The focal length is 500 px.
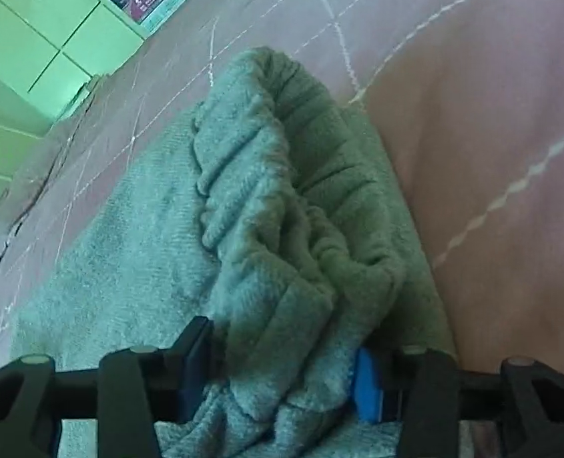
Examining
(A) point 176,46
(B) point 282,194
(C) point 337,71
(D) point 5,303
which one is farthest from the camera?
(A) point 176,46

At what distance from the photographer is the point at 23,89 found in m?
1.889

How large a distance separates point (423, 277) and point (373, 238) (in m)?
0.019

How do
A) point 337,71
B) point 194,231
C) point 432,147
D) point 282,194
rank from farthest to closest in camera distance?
point 337,71
point 432,147
point 194,231
point 282,194

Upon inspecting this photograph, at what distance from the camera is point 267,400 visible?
0.394ft

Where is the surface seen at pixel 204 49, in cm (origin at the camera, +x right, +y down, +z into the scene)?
(-10.3, -23.9, 62.5)

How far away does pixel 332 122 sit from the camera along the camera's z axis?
0.173m

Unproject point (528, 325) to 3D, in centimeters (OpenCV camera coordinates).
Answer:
(6.6, 2.6, 12.0)

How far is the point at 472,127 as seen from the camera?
0.180 meters

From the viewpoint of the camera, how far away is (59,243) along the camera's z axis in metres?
0.622

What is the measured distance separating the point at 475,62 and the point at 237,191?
0.420ft

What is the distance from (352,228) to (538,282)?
57 millimetres

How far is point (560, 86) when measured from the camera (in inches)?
6.06

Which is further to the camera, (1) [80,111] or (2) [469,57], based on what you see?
(1) [80,111]

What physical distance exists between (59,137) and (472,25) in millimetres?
1328

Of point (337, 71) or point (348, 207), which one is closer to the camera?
point (348, 207)

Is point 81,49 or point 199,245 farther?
point 81,49

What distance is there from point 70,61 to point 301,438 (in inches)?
81.43

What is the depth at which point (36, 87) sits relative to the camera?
6.199ft

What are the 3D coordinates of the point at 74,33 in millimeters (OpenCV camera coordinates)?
(-839, -782, 1770)

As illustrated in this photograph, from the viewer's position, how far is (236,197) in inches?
5.92

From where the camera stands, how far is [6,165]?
1.575 m

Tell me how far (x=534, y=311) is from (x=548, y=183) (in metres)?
0.043
